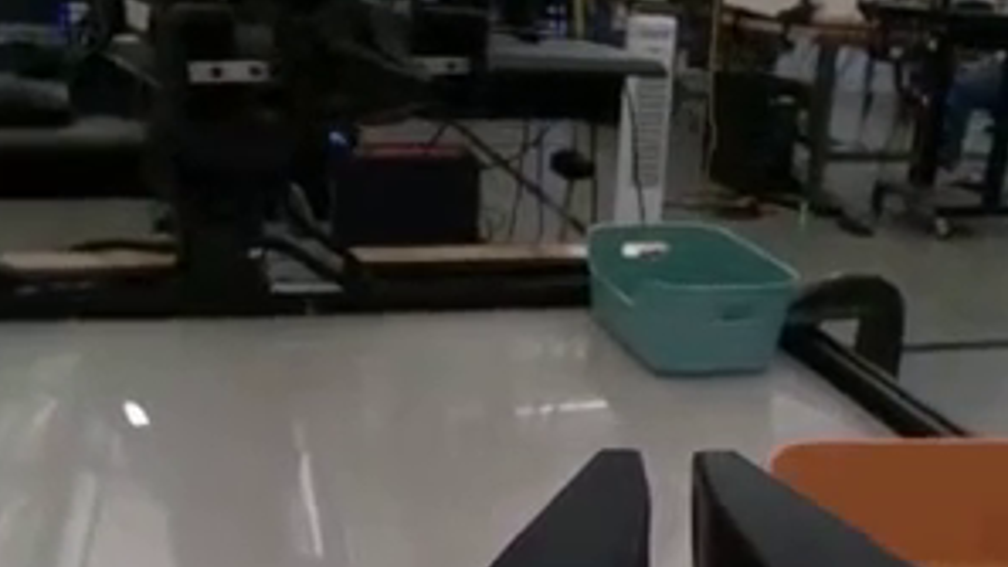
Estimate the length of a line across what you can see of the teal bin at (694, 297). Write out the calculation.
True size ~ 12.6 cm
Edge pixels: (592, 300), (792, 300)
Apparent size = 792 - 592 = 200 px
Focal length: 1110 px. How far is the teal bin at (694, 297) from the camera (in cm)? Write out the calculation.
Depth = focal length * true size / apparent size = 1110 * 12.6 / 200 = 69.9 cm
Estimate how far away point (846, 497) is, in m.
0.446
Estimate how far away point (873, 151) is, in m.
4.941
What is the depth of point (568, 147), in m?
1.402
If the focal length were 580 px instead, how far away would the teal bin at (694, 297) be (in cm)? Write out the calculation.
Depth = focal length * true size / apparent size = 580 * 12.6 / 200 = 36.5 cm
